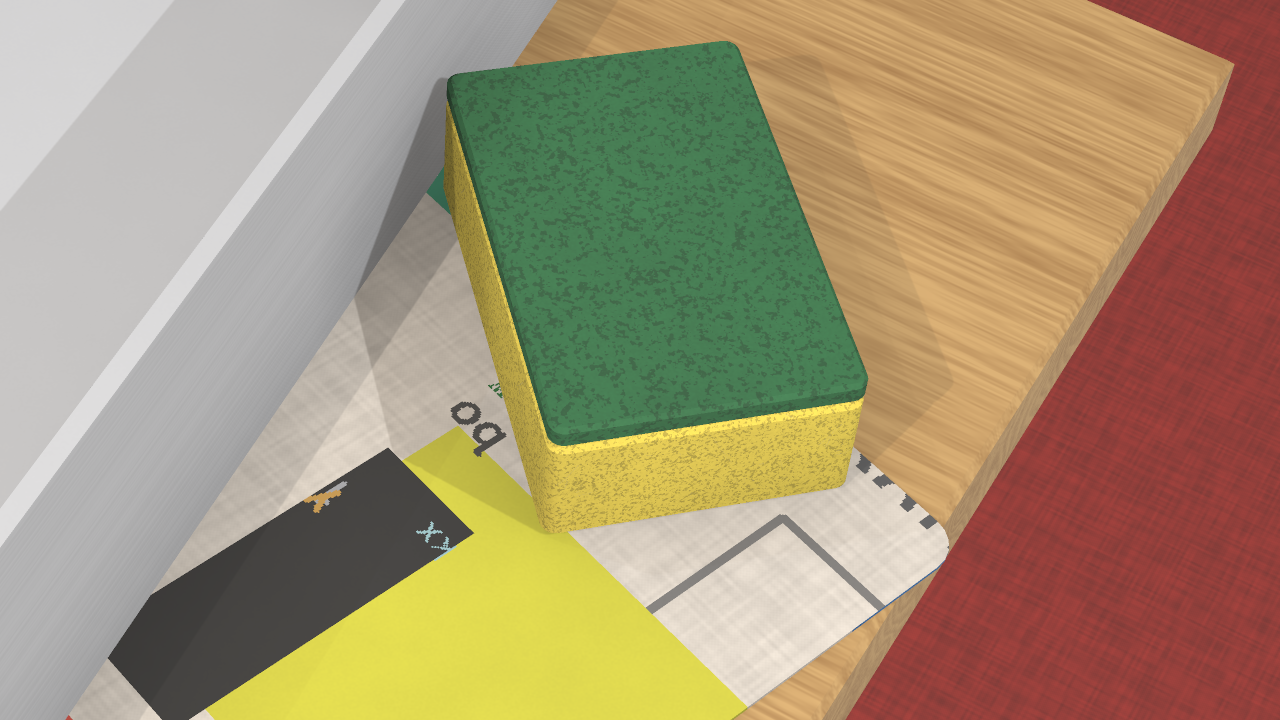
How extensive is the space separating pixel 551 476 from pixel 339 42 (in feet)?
0.53

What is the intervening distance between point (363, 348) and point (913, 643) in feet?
3.26

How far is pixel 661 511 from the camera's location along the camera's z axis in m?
0.61

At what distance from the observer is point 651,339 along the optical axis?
0.60m

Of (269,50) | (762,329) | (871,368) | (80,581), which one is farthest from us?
(269,50)

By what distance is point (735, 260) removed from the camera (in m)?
0.61

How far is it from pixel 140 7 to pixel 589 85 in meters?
0.13

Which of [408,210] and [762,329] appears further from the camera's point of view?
[408,210]

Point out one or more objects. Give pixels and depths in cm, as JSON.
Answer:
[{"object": "sponge", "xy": [648, 286], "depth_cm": 60.7}]

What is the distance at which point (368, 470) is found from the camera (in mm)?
617

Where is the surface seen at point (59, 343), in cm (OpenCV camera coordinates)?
(-13.4, -0.4, 63.0)

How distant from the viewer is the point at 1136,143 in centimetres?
70.5

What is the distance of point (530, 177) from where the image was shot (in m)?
0.63

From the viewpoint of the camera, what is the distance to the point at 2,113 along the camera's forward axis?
0.68 meters

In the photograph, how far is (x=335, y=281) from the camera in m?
0.63

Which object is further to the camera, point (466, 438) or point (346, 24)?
point (346, 24)

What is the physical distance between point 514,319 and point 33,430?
0.11m

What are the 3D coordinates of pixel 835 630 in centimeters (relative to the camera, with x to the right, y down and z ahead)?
(4.3, 5.9, 59.9)
